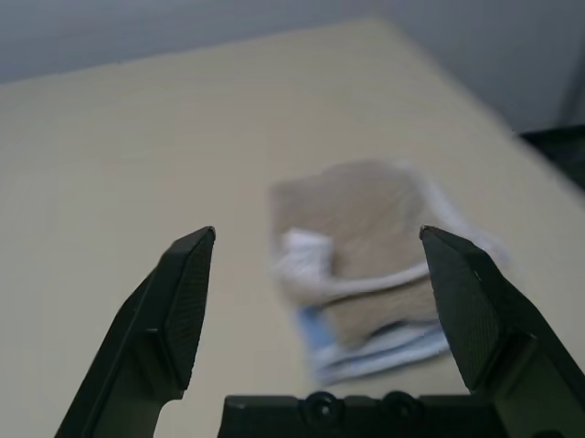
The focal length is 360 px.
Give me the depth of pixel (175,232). It's roughly 0.360 metres from the lens.
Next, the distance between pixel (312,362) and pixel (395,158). Best guess: 0.244 metres.
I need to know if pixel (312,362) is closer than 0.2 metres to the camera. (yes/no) No.
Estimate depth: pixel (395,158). 0.394 metres or so.
